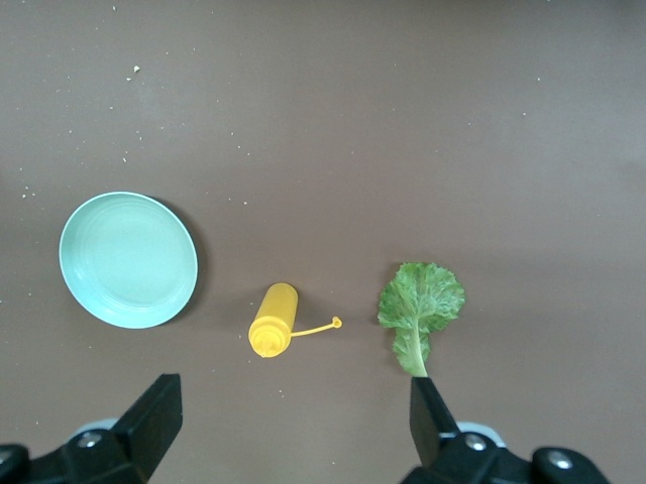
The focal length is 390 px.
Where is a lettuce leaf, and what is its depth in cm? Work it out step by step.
Pixel: (422, 299)
Endpoints: (395, 352), (439, 266)
Size in the image = sqrt((439 - 395)^2 + (352 - 266)^2) = 97 px
Real size: about 14.0 cm
Distance = focal length * real size / size in the image = 390 * 14.0 / 97 = 56.3 cm
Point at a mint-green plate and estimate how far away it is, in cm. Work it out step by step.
Pixel: (126, 251)
Endpoints: (60, 260), (196, 260)
Size in the image = 196 - 60 = 136 px
Real size: about 19.5 cm
Distance = focal length * real size / size in the image = 390 * 19.5 / 136 = 55.9 cm
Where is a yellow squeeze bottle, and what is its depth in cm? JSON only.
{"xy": [270, 332], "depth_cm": 42.4}
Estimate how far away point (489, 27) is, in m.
0.497
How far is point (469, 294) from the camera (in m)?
0.564
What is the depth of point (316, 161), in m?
0.536
